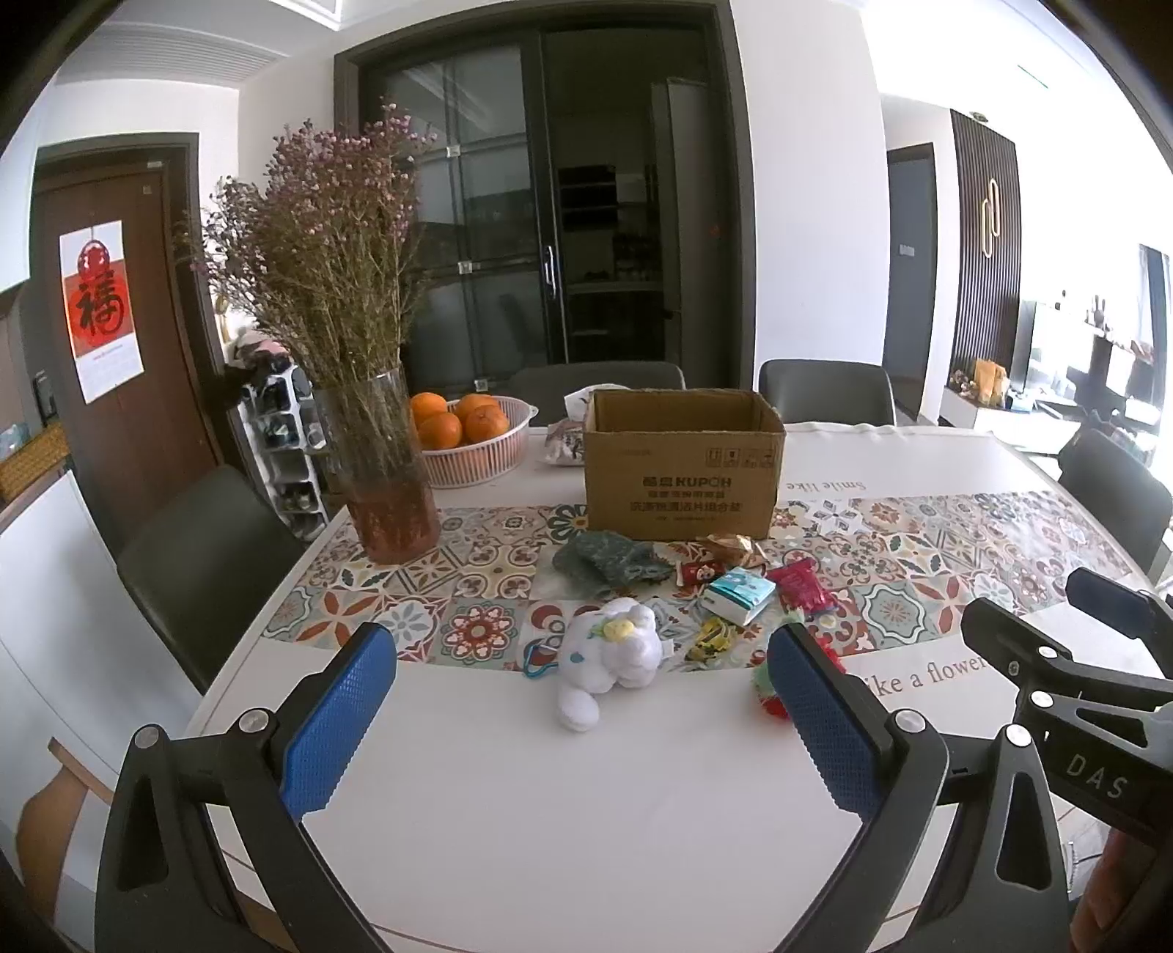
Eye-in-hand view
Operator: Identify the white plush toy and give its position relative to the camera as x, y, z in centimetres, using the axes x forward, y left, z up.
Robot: [36.1, -2.3, -12.3]
